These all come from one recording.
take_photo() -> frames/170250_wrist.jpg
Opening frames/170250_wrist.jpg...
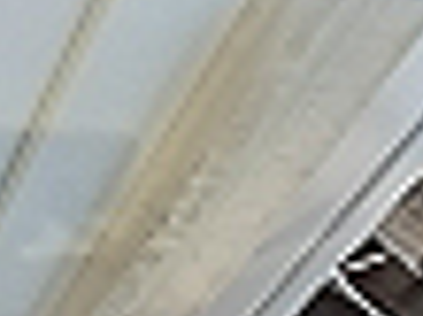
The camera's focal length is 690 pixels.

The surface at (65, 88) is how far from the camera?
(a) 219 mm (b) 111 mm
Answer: a
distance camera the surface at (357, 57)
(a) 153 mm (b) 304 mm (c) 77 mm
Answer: b
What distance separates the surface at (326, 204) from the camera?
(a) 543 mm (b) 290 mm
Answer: a
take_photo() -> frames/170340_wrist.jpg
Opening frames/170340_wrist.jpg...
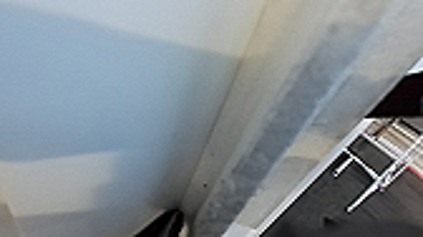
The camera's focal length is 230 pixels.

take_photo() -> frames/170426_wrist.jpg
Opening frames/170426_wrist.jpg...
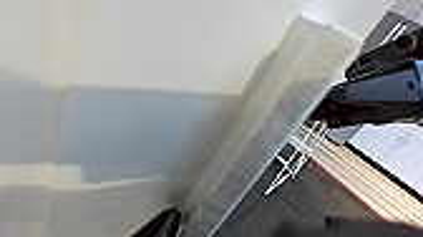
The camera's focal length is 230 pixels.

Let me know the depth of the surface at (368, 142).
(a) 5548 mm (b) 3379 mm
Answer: b
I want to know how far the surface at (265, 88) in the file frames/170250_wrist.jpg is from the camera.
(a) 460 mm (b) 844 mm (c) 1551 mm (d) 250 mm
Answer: d
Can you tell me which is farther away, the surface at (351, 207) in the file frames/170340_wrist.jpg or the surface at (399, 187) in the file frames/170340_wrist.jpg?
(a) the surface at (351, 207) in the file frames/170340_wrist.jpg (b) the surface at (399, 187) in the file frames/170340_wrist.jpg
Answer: b
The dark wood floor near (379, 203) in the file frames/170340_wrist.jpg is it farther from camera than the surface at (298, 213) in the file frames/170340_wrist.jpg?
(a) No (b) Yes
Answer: b
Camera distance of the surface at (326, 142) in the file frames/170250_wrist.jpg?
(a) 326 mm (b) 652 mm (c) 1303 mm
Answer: a
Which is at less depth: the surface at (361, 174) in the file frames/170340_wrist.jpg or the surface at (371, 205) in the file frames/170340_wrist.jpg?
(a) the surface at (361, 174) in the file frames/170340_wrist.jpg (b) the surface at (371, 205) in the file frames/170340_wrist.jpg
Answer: b
